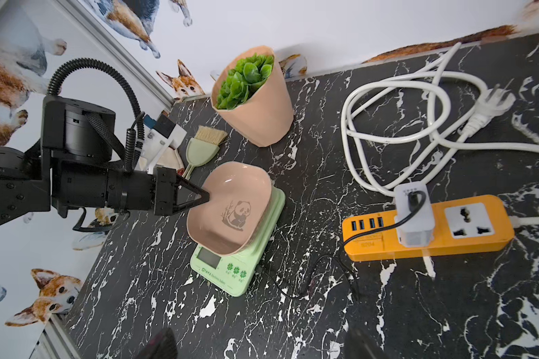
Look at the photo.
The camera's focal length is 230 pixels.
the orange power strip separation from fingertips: 9 inches
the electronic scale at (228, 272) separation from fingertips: 11 inches
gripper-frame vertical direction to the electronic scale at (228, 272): down
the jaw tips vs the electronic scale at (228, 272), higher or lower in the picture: lower
